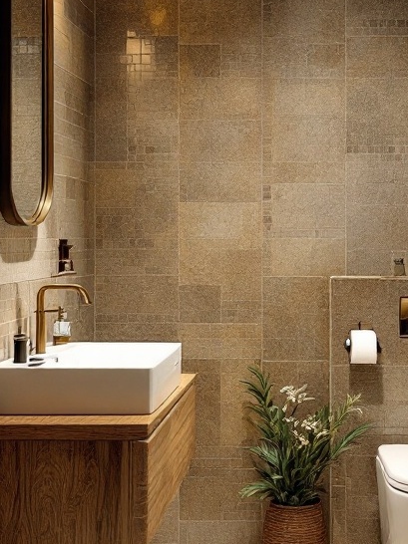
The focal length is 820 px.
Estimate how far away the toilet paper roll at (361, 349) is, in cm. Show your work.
Opposite edges: (363, 329), (363, 364)
Real size ≈ 12.7 cm
Apparent size = 364 − 329 = 35 px
Depth = focal length × real size / apparent size = 820 × 12.7 / 35 = 297.5 cm
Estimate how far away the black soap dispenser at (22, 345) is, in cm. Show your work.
Opposite edges: (20, 330), (19, 364)
Real size ≈ 8.9 cm
Apparent size = √((20 − 19)² + (364 − 330)²) = 34 px
Depth = focal length × real size / apparent size = 820 × 8.9 / 34 = 214.6 cm
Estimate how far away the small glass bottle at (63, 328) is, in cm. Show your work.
Opposite edges: (61, 306), (61, 344)
Real size ≈ 11.8 cm
Apparent size = 344 − 306 = 38 px
Depth = focal length × real size / apparent size = 820 × 11.8 / 38 = 254.6 cm
